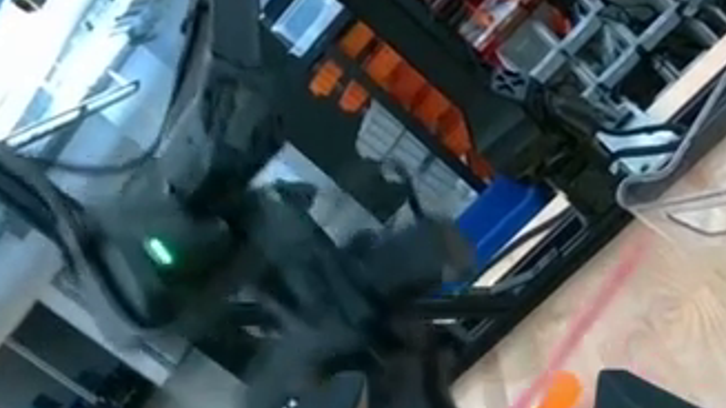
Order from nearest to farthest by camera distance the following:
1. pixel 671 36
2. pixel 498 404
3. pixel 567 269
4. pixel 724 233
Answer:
pixel 724 233 → pixel 498 404 → pixel 567 269 → pixel 671 36

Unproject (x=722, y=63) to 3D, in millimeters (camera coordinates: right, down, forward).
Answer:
(368, -143, 721)

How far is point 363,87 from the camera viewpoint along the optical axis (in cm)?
270.9

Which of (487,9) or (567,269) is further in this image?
(487,9)

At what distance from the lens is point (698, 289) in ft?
1.633

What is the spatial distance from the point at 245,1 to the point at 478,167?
7.673 ft

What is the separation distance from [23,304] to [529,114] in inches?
211.93

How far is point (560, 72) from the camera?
2192 millimetres

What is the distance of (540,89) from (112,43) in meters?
4.746

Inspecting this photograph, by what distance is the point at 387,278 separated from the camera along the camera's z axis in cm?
37.4

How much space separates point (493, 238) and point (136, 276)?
192.9cm

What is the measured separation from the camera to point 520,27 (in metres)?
2.217

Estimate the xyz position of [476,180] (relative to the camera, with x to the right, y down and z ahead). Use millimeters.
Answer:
(448, -87, 2804)

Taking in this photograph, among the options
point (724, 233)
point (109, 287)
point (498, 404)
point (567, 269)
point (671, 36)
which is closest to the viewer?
point (109, 287)

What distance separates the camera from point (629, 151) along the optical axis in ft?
2.206

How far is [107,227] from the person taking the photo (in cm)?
36.3

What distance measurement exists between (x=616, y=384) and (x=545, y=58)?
2203mm

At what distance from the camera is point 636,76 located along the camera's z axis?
2182 millimetres

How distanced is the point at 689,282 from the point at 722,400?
128 millimetres

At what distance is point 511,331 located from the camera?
2.261 feet

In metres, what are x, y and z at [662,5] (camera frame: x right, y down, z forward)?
(0.905, -0.595, 2.156)

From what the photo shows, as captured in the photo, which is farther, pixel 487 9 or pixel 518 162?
pixel 487 9
